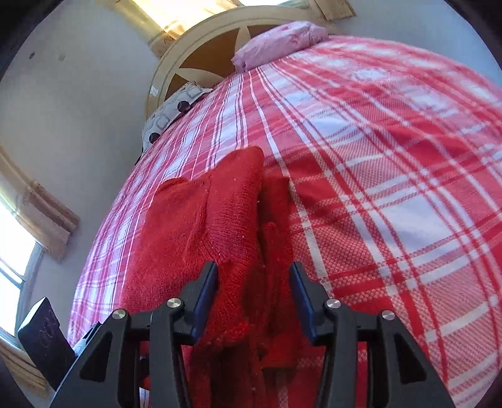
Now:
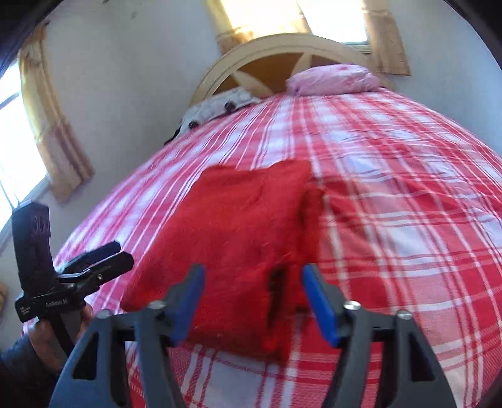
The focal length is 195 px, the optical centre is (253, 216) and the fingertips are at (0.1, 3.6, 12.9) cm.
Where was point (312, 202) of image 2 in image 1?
[274, 199]
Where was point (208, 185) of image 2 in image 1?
[166, 204]
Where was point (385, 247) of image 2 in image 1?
[386, 242]
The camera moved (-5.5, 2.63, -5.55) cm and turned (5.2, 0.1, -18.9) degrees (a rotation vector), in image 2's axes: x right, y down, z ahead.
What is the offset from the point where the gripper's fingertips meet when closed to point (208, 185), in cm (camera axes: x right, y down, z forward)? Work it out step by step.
Same point in image 1: (166, 204)
Lens distortion: too large to triangulate
Estimated depth ≈ 29.5 cm
Right of the camera ≈ -7.0 cm
Down from the camera ≈ -5.0 cm
Offset = (right, down, depth) − fingertips = (-7.0, -5.0, 29.5) − (0.1, 3.6, 12.9) = (-7.1, -8.6, 16.6) cm
Would closing now pinch that exact spot? no
